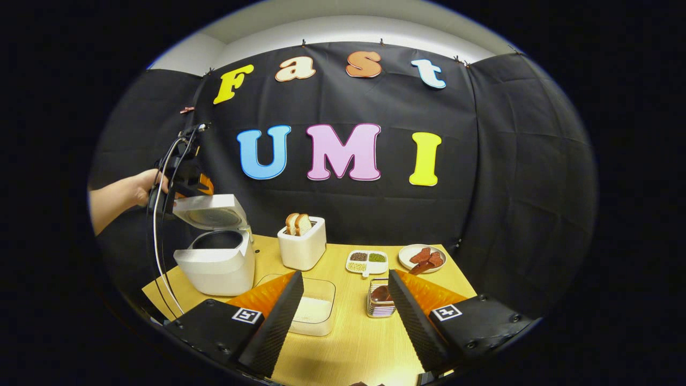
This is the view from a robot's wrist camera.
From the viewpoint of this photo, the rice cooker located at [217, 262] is 31 centimeters away.
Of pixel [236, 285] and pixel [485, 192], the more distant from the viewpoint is pixel [485, 192].
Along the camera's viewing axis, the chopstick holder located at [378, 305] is 32 centimeters out.
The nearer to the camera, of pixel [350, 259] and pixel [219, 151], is pixel [350, 259].
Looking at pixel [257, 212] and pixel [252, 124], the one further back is pixel [257, 212].
